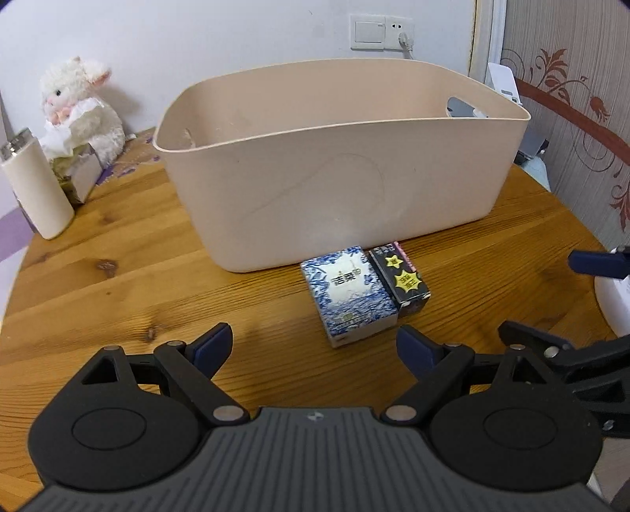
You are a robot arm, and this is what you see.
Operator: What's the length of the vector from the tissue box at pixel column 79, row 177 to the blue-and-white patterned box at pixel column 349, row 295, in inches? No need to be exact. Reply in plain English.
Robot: They're about 17 inches apart.
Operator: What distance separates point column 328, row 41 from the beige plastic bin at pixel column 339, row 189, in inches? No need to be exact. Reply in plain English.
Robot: The distance is about 21 inches.
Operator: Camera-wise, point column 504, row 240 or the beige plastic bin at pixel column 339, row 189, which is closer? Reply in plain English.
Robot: Looks like the beige plastic bin at pixel column 339, row 189.
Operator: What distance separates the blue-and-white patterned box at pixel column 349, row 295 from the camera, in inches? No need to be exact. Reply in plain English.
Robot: That's 7 inches.
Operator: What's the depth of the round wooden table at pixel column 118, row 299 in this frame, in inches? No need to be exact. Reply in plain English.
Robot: I'd estimate 9 inches.
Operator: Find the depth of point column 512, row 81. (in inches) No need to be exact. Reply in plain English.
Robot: About 18 inches from the camera.
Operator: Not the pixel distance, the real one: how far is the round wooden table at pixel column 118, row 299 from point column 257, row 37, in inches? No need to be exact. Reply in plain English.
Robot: approx 21 inches
